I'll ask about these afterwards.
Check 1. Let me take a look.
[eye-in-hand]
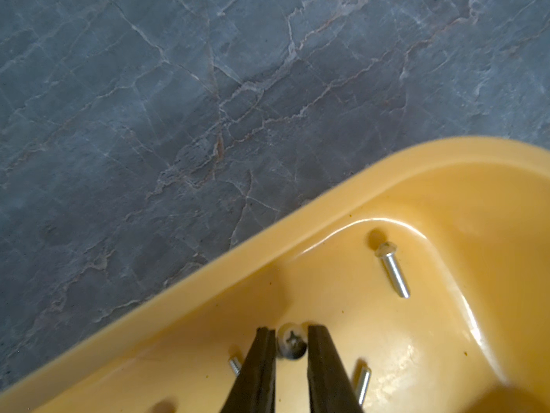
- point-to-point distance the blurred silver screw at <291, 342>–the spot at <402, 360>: 2 inches
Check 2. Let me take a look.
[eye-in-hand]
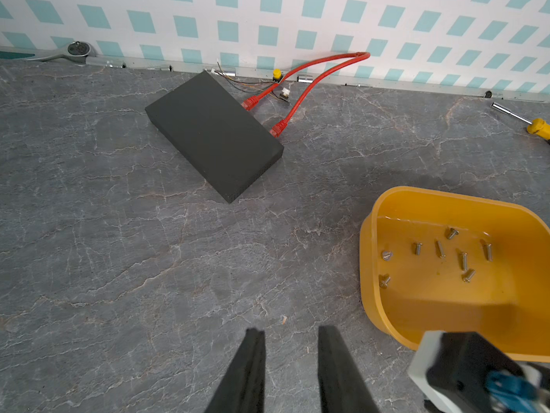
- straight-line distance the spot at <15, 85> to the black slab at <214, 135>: 11 inches
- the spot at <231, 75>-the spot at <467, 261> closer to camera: the spot at <467, 261>
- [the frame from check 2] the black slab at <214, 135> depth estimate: 13 inches
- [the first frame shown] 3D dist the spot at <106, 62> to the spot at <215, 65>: 2 inches
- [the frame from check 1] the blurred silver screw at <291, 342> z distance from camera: 4 inches
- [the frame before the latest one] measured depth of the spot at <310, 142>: 5 inches
